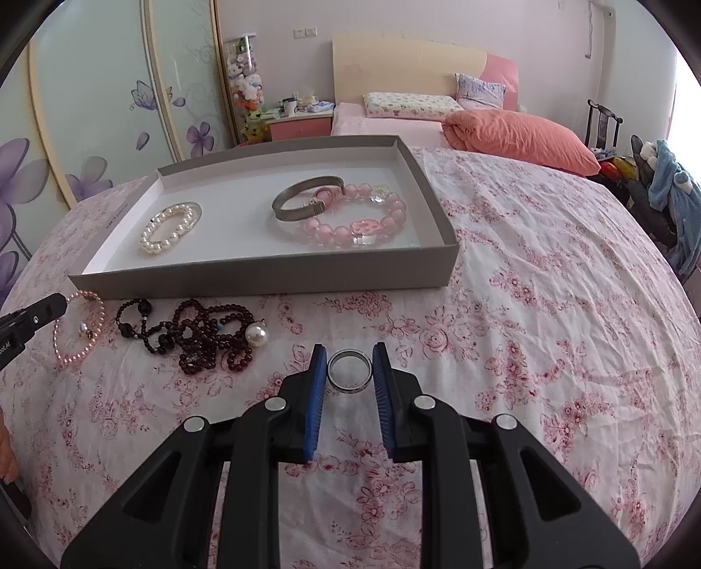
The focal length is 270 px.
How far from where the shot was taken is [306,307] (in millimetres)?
159

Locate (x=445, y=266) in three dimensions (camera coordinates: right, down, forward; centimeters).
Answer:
(5.5, -1.0, 15.0)

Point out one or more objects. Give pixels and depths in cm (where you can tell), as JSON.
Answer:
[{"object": "floral bedsheet", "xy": [548, 328], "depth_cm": 13.9}, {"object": "silver ring", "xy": [349, 367]}]

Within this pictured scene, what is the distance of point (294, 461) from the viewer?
63 mm

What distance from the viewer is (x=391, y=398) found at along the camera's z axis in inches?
3.19

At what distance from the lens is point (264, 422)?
0.219 ft

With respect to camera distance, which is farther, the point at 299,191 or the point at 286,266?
the point at 299,191

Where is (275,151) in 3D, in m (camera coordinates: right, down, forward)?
(-0.088, -0.157, 0.284)

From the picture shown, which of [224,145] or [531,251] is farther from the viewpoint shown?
[224,145]

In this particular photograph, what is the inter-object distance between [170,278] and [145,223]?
0.17 m

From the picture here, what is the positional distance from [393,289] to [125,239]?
292mm

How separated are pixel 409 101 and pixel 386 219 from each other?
169.3 cm

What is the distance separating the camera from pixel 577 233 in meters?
0.21

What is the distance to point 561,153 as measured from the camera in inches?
30.32

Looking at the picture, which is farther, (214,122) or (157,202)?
(214,122)

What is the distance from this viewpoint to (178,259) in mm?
195

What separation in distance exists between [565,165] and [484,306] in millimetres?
1169

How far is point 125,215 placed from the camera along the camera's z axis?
227mm
